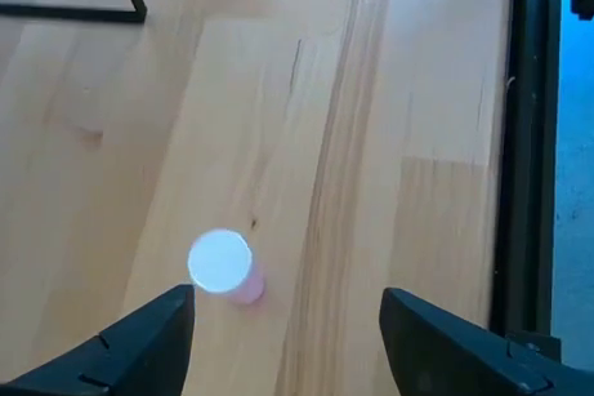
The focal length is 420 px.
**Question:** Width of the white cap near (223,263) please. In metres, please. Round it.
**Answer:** 0.03 metres

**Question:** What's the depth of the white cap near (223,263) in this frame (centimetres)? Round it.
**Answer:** The white cap near (223,263) sits about 17 centimetres away.

